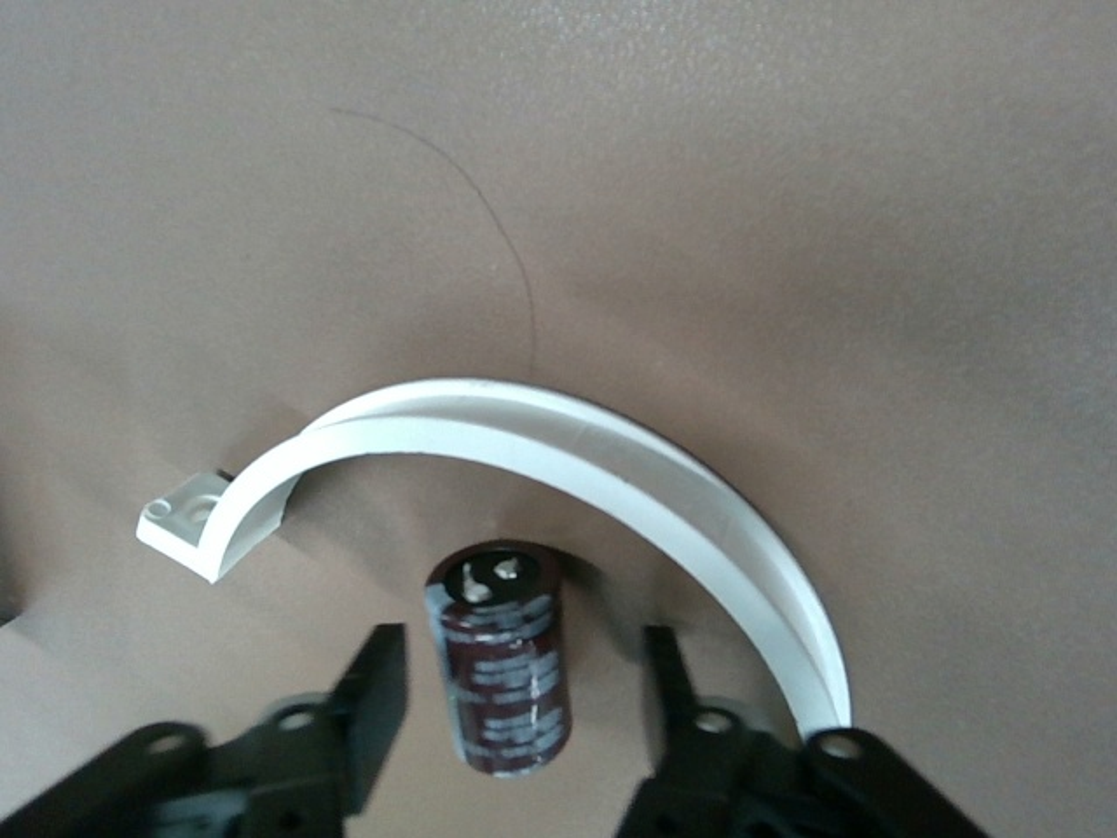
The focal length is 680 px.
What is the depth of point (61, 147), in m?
0.157
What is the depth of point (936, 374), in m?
0.114
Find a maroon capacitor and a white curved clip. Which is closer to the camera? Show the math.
Maroon capacitor: pixel (507, 673), depth ≈ 14.4 cm
White curved clip: pixel (576, 453), depth ≈ 11.8 cm
Depths: 11.8 < 14.4
Closer to the camera: white curved clip
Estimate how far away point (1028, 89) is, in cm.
9.5
